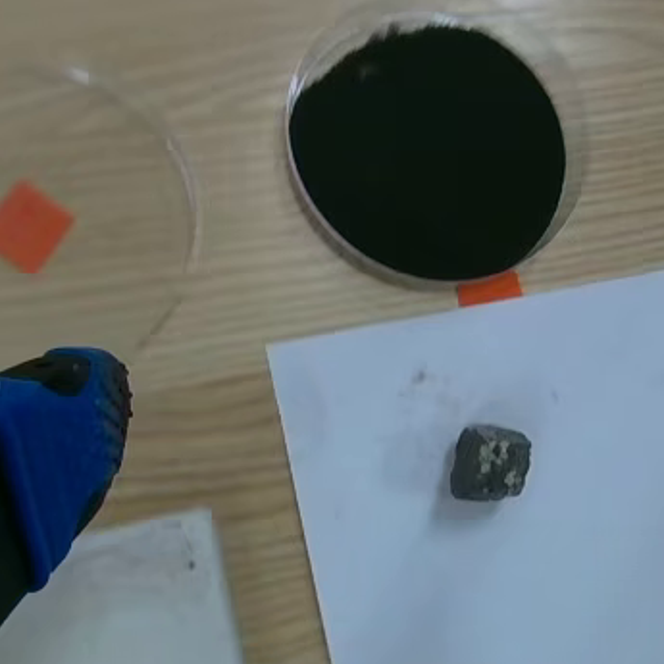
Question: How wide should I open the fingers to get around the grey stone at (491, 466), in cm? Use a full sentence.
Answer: The breadth of the grey stone at (491, 466) is about 2.0 centimetres.

